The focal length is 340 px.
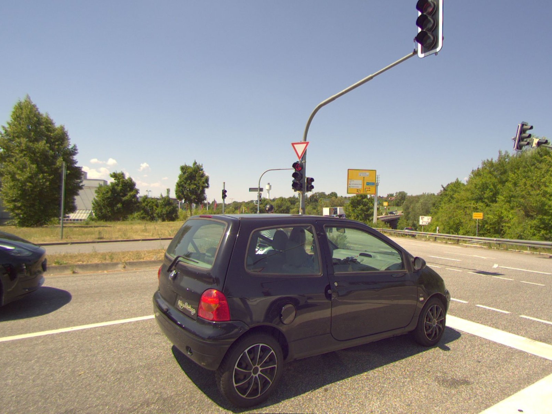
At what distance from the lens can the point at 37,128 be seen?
2259cm

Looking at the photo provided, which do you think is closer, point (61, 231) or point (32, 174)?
point (61, 231)

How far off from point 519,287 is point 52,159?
25.9 meters

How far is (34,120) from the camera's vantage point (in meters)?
22.6

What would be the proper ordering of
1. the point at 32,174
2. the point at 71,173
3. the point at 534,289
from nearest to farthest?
the point at 534,289 < the point at 32,174 < the point at 71,173

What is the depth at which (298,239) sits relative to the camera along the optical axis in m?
3.79

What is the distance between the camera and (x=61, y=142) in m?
23.4

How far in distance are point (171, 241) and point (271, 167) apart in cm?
3115

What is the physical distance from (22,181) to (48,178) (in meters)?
1.40

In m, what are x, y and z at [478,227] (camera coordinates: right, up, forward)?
(22.00, -2.11, 36.53)

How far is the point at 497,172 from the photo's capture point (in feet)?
132

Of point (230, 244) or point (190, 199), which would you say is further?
point (190, 199)

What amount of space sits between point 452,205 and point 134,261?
4468cm

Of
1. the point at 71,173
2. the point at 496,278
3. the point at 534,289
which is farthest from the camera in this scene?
the point at 71,173

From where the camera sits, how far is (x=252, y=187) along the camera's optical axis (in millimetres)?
33918

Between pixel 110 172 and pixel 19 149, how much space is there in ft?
63.2

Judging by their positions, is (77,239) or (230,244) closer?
(230,244)

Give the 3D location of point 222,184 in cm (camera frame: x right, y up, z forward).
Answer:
(-359, 145, 2256)

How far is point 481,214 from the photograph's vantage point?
3590 cm

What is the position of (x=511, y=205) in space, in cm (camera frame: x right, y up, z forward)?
(2491, 14, 3566)

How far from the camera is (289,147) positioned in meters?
14.1

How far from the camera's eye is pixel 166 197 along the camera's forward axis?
52701 mm

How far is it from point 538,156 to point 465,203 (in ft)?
33.2
